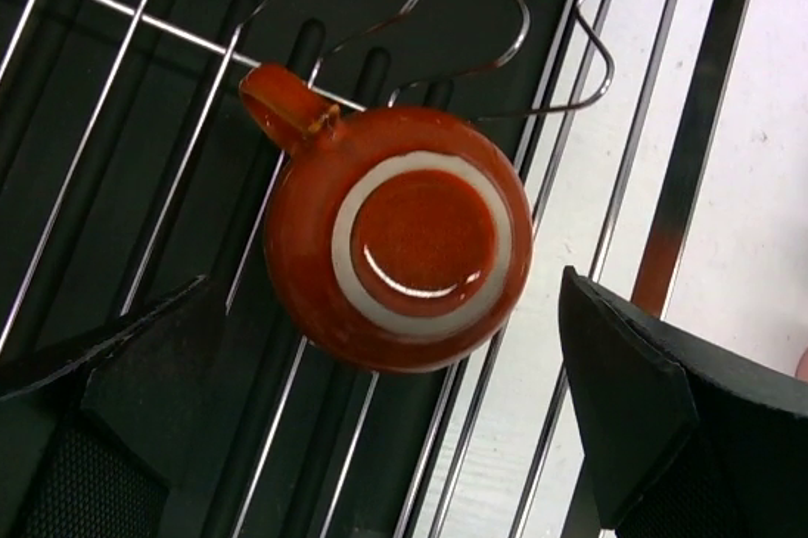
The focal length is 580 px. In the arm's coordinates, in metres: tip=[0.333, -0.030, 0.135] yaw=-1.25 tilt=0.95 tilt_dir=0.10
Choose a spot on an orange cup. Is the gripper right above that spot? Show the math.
Orange cup: at (397, 236)
Going straight down, the gripper lands at: (383, 319)
Gap right in the image ≈ 0.004 m
Gap up in the image ≈ 0.022 m
Image right, in the arm's axes = (cos(yaw), sin(yaw)) = (cos(-1.25), sin(-1.25)) = (0.315, -0.949)
Image up, in the arm's axes = (-sin(yaw), cos(yaw)) = (0.949, 0.315)
Move = gap right × image right + gap up × image up = 0.004 × (0.315, -0.949) + 0.022 × (0.949, 0.315) = (0.022, 0.003) m
New position = tip + move = (0.333, -0.030) + (0.022, 0.003) = (0.355, -0.027) m
Length of the move = √(0.022² + 0.003²) = 0.022 m
Lined up (within 0.02 m)? 0.022 ≥ 0.02, so no
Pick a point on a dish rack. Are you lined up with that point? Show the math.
Dish rack: at (711, 59)
Going straight down, the gripper lands at: (383, 319)
Gap right in the image ≈ 0.089 m
Gap up in the image ≈ 0.073 m
Image right, in the arm's axes = (cos(yaw), sin(yaw)) = (cos(-1.25), sin(-1.25)) = (0.315, -0.949)
Image up, in the arm's axes = (-sin(yaw), cos(yaw)) = (0.949, 0.315)
Move = gap right × image right + gap up × image up = 0.089 × (0.315, -0.949) + 0.073 × (0.949, 0.315) = (0.097, -0.061) m
New position = tip + move = (0.333, -0.030) + (0.097, -0.061) = (0.430, -0.091) m
Length of the move = √(0.097² + (-0.061)²) = 0.115 m
Lined up (within 0.02 m)? 0.115 ≥ 0.02, so no
